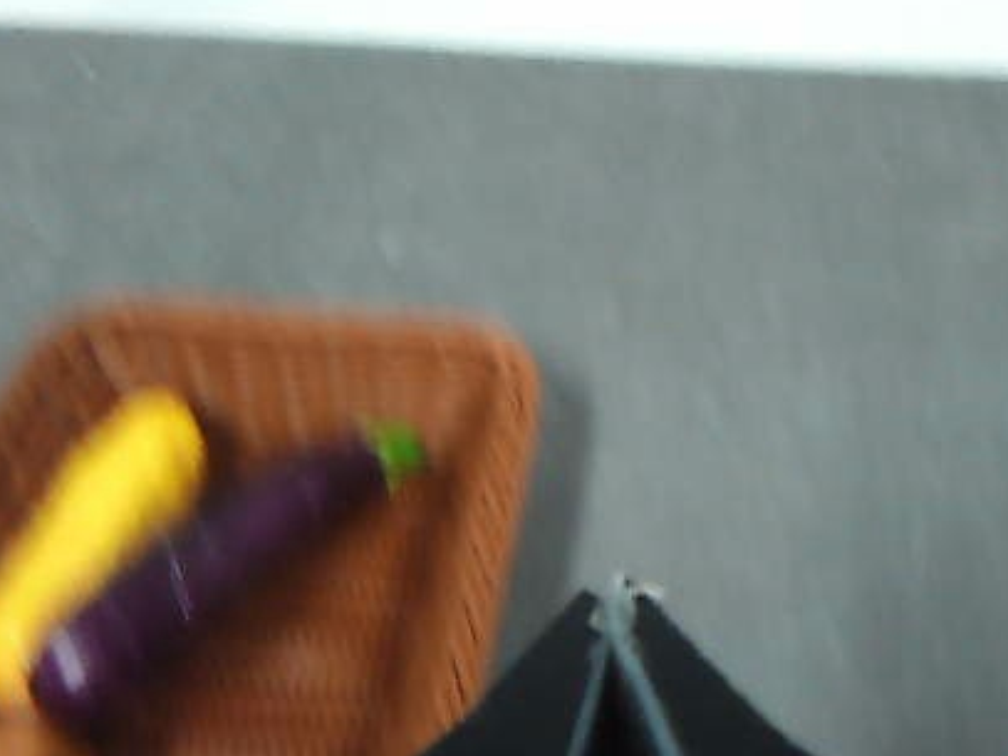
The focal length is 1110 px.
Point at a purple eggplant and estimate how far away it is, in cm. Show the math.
Location: (199, 563)
Edges: (38, 701), (391, 424)
Span in pixels = sqrt((391 - 38)^2 + (701 - 424)^2) = 449 px
Real span ≈ 15.0 cm
Depth = focal length * real span / span in pixels = 1110 * 15.0 / 449 = 37.1 cm
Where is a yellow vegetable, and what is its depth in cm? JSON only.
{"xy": [127, 482], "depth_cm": 38.0}
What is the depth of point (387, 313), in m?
0.512
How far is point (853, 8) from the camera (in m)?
0.622
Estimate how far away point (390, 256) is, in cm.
53.8
